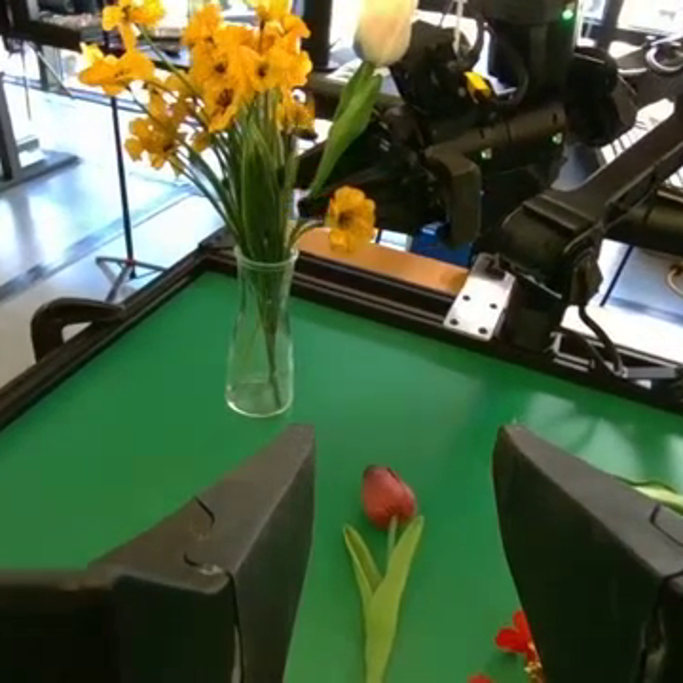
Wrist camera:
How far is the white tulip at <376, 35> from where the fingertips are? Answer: 30.6 centimeters
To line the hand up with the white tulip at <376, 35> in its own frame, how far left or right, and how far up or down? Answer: right: 0.3 centimeters / up: 10.4 centimeters
